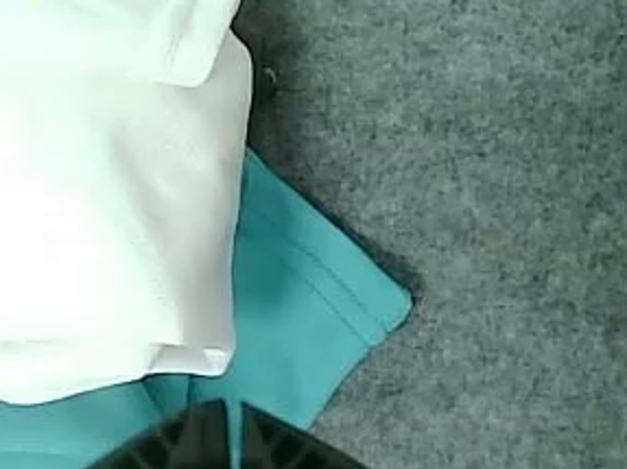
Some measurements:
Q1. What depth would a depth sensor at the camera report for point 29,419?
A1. Approx. 22.4 centimeters.

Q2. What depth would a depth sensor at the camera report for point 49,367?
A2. Approx. 20.4 centimeters.

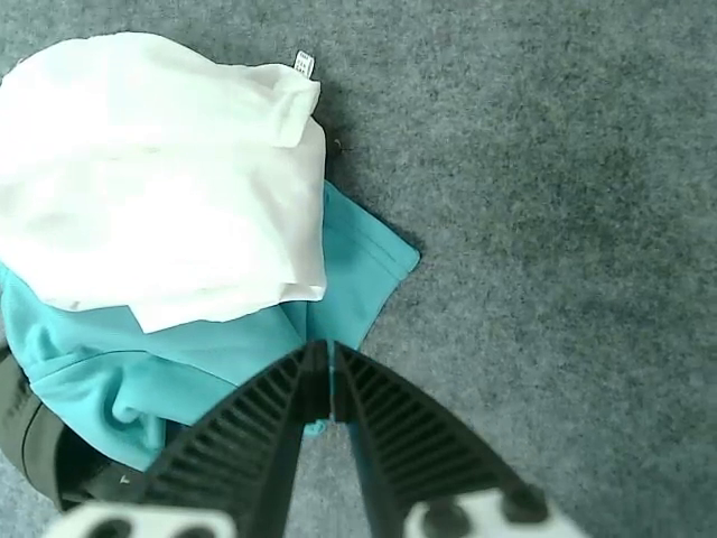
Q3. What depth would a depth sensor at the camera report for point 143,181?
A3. Approx. 20.1 centimeters.

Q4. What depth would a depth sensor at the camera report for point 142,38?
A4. Approx. 21.0 centimeters.

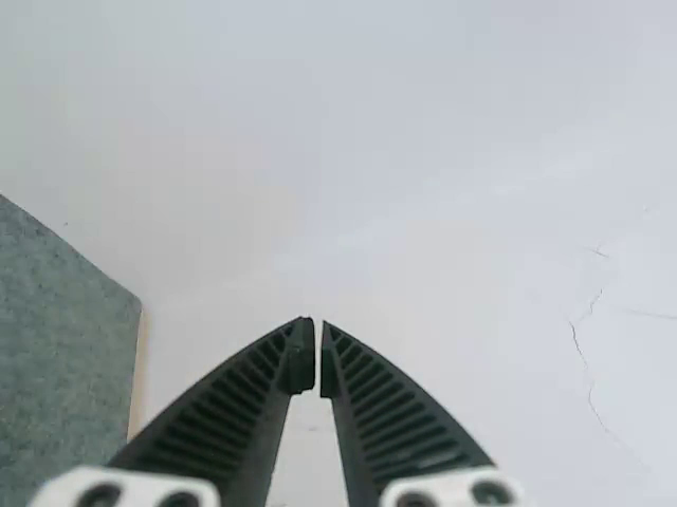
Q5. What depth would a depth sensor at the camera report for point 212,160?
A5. Approx. 52.8 centimeters.

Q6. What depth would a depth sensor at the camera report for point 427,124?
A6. Approx. 54.6 centimeters.

